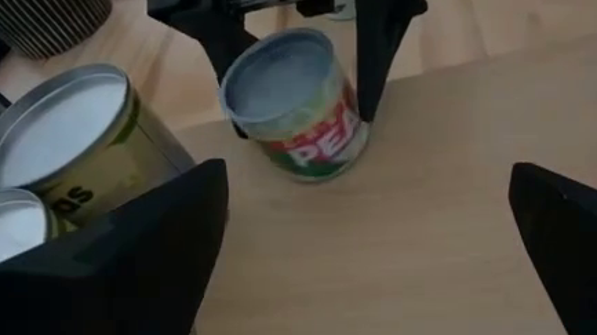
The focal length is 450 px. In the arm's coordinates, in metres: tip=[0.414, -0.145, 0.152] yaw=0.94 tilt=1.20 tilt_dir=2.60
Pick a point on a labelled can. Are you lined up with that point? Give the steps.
Labelled can: at (77, 145)
Going straight down, the gripper lands: below the picture
Gap right in the picture ~ -0.123 m
Gap up in the picture ~ 0.054 m
Picture right, in the arm's axes = (cos(yaw), sin(yaw)) = (cos(0.94), sin(0.94)) = (0.590, 0.808)
Picture up, in the arm's axes = (-sin(yaw), cos(yaw)) = (-0.808, 0.590)
Move = gap right * picture right + gap up * picture up = -0.123 * (0.590, 0.808) + 0.054 * (-0.808, 0.590) = (-0.116, -0.068) m
Goal = tip + move = (0.414, -0.145) + (-0.116, -0.068) = (0.298, -0.213) m
Distance to move = sqrt((-0.116)**2 + (-0.068)**2) = 0.134 m
Lined up (within 0.02 m)? 0.134 >= 0.02, so no
